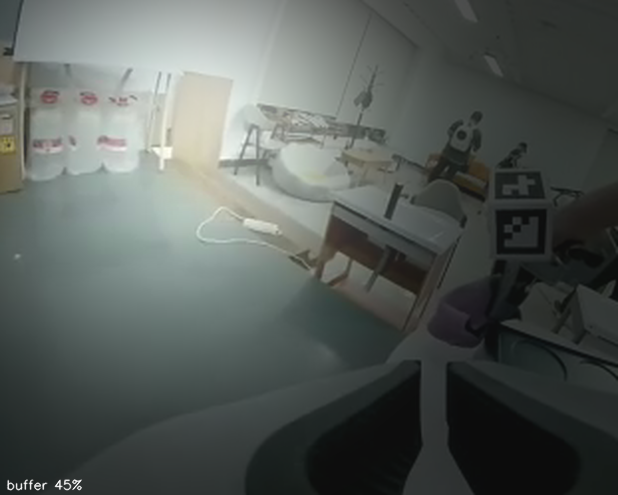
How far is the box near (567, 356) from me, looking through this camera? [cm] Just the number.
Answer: 30
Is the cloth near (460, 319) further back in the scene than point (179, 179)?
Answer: No.
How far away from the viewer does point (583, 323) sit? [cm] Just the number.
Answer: 83
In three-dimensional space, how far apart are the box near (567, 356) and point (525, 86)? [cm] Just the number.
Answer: 524
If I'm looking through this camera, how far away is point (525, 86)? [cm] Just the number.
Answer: 355
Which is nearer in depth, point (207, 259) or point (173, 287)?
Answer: point (173, 287)
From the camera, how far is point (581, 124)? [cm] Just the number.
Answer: 308
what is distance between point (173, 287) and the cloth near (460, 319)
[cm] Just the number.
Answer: 132
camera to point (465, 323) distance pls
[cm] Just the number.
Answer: 32
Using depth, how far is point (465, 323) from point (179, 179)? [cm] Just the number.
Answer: 245
